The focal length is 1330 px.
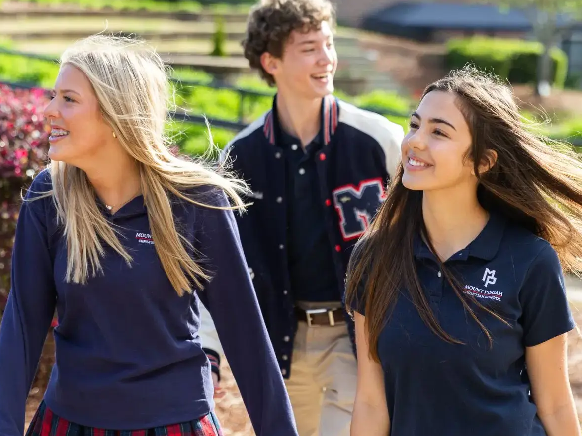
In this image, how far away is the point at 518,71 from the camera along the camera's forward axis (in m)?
27.1

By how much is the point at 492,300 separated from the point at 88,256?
1.06 m

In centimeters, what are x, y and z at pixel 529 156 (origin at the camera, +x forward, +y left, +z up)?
(326, -59, 15)

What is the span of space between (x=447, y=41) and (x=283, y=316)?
28.6 metres

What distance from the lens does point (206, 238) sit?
11.8 ft

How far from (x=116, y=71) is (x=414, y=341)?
3.64 feet

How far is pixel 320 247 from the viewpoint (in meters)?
4.58

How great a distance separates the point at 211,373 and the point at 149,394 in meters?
0.39

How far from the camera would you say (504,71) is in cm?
2673

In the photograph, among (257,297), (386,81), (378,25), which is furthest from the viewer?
(378,25)

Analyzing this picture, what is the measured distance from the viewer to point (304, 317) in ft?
15.3

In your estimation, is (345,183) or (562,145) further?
(345,183)

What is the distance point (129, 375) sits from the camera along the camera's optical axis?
341cm

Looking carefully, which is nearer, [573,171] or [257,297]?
[573,171]

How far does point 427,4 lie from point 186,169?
104 feet

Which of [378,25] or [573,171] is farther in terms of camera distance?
[378,25]

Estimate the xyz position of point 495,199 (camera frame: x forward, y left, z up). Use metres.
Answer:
(3.31, -0.51, 0.05)

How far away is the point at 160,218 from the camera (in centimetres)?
352

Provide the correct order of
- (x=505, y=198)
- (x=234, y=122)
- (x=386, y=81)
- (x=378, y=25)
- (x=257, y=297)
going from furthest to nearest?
(x=378, y=25), (x=386, y=81), (x=234, y=122), (x=257, y=297), (x=505, y=198)

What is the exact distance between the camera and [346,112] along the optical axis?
4666 millimetres

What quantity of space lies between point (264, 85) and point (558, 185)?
1416cm

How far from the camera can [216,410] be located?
6.24 metres

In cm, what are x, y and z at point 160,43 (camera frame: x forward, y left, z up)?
(2317, 227, 303)
